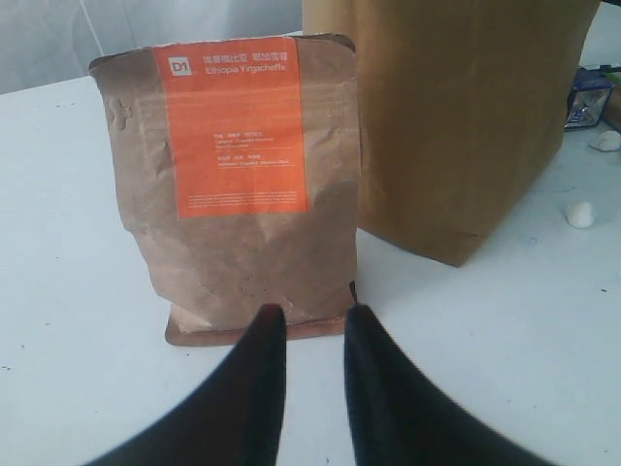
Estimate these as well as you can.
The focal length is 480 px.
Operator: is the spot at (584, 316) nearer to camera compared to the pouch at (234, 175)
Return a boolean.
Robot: False
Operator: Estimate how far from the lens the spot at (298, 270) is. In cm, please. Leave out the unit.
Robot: 26.4
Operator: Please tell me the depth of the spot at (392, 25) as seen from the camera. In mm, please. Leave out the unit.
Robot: 258
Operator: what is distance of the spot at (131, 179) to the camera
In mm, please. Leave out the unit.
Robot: 238
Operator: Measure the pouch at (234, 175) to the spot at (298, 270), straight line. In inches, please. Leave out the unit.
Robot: 2.6
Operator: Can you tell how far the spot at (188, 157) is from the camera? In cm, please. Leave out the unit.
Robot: 23.6
